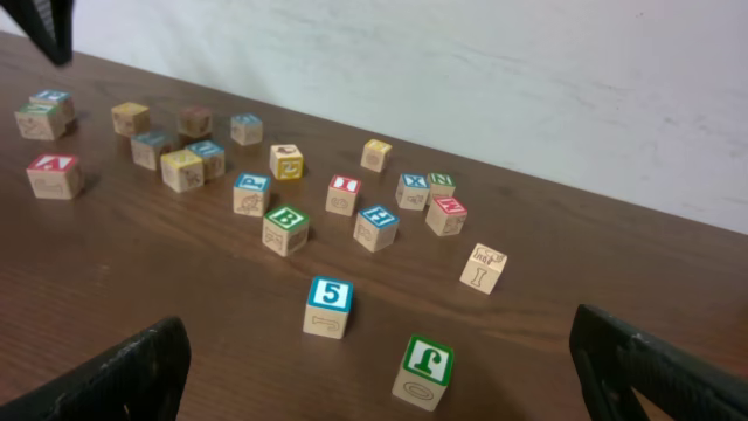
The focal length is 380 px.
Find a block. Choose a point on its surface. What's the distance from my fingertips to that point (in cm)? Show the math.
Where the fingertips would meet: at (369, 348), depth ~ 9.5 cm
Block: at (422, 380), depth ~ 23.6 cm
Ahead = object depth - fingertip depth = 23.6 - 9.5 = 14.1 cm
Right of the fingertips ~ 3.3 cm
Down from the fingertips ~ 7.2 cm
Straight-line distance = sqrt(ahead**2 + right**2 + down**2) = sqrt(14.1**2 + 3.3**2 + 7.2**2) = 16.2 cm
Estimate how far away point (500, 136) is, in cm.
57.2
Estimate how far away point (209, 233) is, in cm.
34.5
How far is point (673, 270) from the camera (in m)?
0.442
